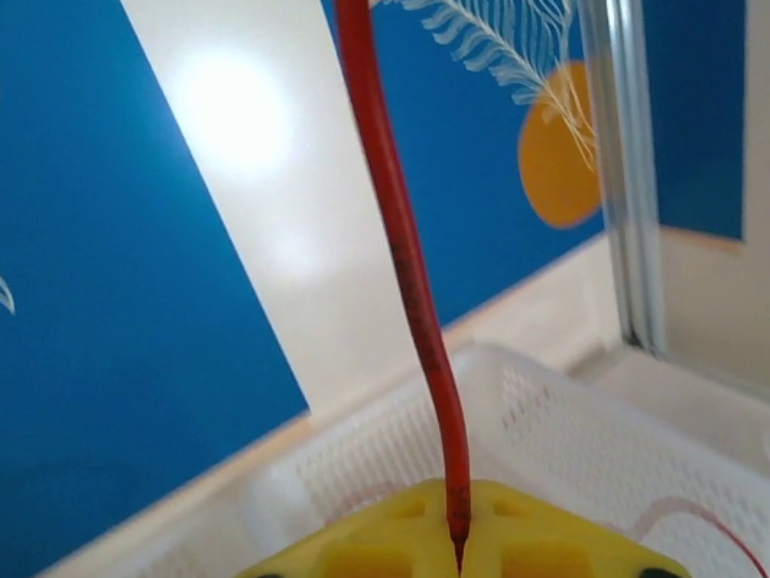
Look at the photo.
I'm curious, is the soft bright glare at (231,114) wider than 20 cm?
A) Yes
B) No
B)
The white perforated basket at (554,438) stays where it is. Does the soft bright glare need to move up or down in the image to get there?
A) down
B) up
A)
Moving the white perforated basket at (554,438) horizontally to reach the soft bright glare: right or left?
A) left
B) right
A)
